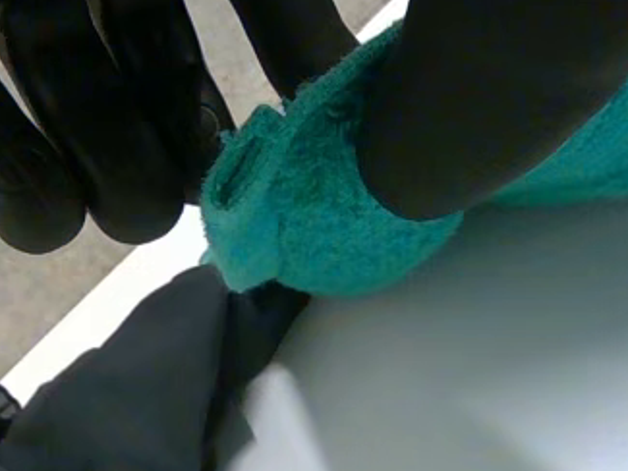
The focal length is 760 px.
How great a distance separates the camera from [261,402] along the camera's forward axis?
1.104 feet

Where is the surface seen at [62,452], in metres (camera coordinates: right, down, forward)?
(-0.110, 0.096, 0.321)

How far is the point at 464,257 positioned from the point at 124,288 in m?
0.32

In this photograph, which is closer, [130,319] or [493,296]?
[493,296]

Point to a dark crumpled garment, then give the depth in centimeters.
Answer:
[103, 441], 31.0 centimeters

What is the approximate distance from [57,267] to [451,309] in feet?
1.30

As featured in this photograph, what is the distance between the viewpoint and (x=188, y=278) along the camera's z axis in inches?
13.58

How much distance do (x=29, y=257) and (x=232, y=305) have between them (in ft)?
1.01

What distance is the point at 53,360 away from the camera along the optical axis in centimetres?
55.6

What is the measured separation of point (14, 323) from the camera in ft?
1.96

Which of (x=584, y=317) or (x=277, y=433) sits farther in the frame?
(x=277, y=433)

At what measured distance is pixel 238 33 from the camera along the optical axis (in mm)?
616

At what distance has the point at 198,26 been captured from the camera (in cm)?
60.2

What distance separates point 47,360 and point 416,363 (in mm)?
367

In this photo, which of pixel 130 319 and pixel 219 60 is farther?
pixel 219 60

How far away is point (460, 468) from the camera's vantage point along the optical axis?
25.0 cm

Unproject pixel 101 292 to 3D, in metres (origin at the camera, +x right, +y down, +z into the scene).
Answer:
(-0.168, 0.045, 0.585)

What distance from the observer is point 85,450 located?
1.030 ft
